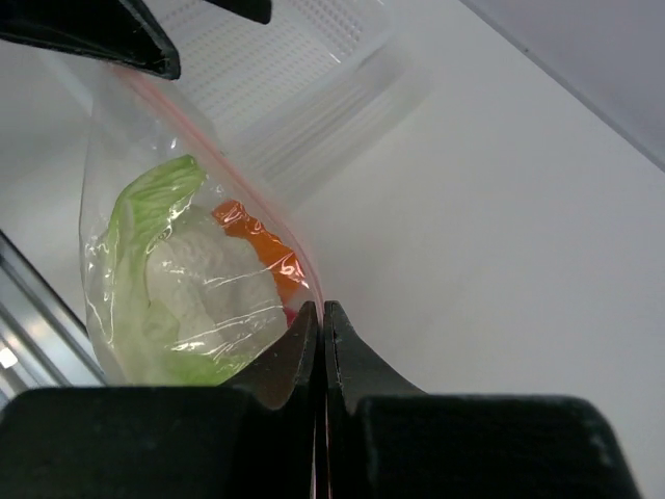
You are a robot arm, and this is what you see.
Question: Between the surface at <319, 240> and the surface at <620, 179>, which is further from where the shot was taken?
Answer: The surface at <620, 179>.

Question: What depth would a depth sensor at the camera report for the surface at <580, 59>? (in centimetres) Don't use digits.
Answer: Fifty-eight centimetres.

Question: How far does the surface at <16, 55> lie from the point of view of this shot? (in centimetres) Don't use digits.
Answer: Fifty-one centimetres.

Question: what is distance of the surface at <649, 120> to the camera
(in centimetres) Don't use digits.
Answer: Fifty-eight centimetres.

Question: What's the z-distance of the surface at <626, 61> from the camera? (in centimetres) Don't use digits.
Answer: Fifty-five centimetres.

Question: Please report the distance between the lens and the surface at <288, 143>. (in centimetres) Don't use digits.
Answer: Fifty-two centimetres.

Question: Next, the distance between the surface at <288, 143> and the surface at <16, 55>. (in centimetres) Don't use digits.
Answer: Thirty-six centimetres.

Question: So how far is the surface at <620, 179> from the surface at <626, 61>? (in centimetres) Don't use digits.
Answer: Sixteen centimetres.

